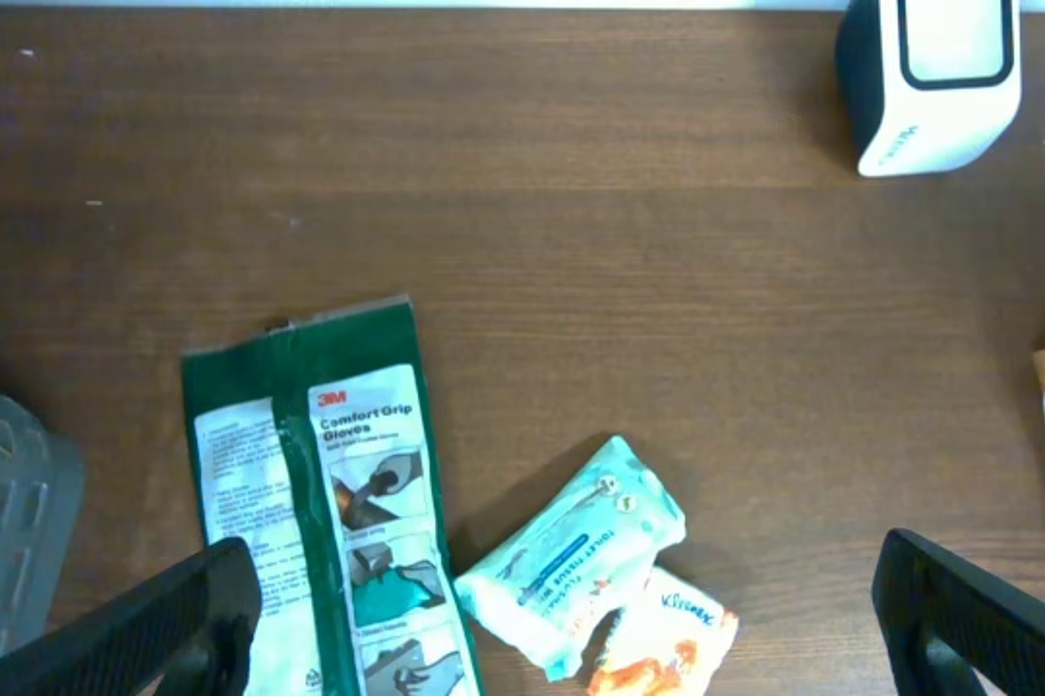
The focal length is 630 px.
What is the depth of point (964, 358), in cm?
40.2
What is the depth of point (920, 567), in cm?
8.5
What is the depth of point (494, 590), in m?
0.322
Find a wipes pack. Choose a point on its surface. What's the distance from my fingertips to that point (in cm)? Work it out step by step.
Where the fingertips would meet: pixel (565, 571), depth ≈ 9.5 cm
Wipes pack: pixel (566, 571), depth ≈ 31.9 cm
Ahead = object depth - fingertip depth = 31.9 - 9.5 = 22.4 cm
Right of the fingertips ≈ -0.2 cm
Down from the fingertips ≈ 7.9 cm
Distance = √(ahead² + right² + down²) = √(22.4² + (-0.2)² + 7.9²) = 23.8 cm
